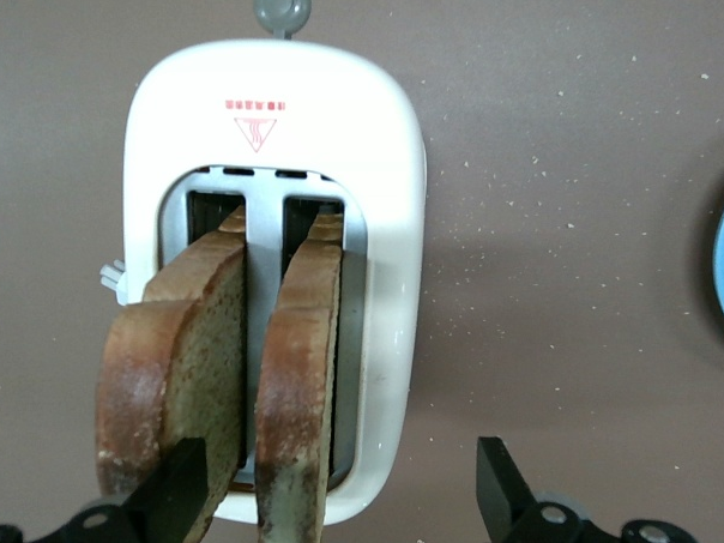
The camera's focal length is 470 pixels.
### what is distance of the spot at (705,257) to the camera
approx. 32.8 centimetres

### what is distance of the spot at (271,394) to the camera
approx. 12.7 centimetres

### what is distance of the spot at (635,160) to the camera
approx. 32.0 centimetres

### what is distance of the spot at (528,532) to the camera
approx. 9.7 centimetres

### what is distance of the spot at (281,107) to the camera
approx. 17.9 centimetres

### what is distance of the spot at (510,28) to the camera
approx. 31.0 centimetres

